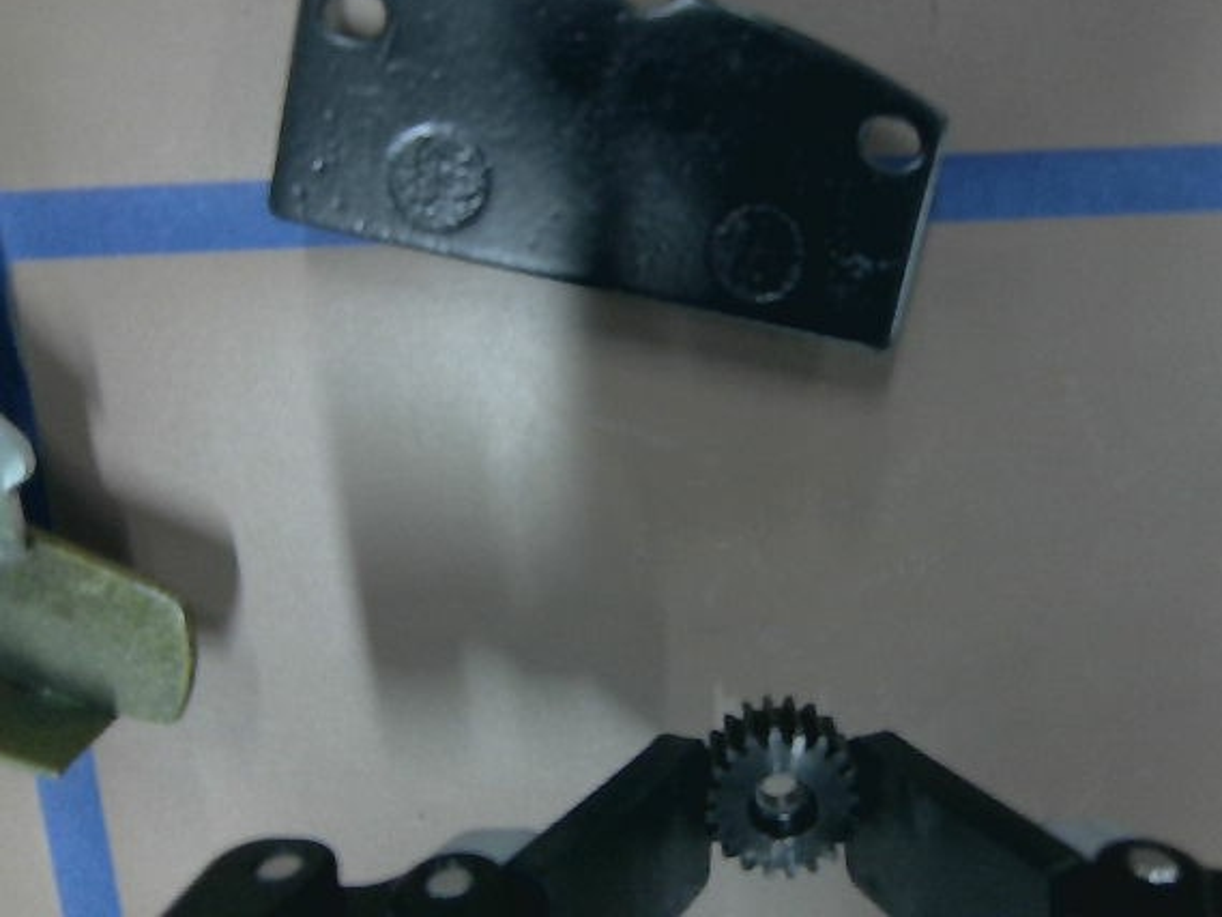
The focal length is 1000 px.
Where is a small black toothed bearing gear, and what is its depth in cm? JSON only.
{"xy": [780, 810], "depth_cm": 12.8}
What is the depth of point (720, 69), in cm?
13.5
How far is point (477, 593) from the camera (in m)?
0.158
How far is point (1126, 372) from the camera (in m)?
0.157
